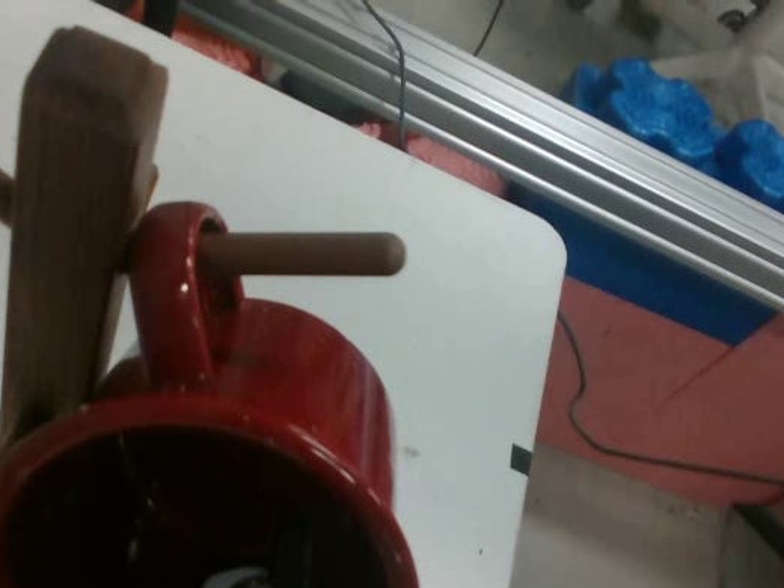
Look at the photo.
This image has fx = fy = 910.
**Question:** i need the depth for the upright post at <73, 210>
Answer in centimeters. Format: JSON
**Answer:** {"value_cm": 18.8}

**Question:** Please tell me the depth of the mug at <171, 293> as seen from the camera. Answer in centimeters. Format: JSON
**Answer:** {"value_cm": 19.5}

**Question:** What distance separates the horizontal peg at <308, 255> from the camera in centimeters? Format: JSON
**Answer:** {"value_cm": 19.3}

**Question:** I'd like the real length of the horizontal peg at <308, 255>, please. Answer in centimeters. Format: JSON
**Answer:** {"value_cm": 4.6}

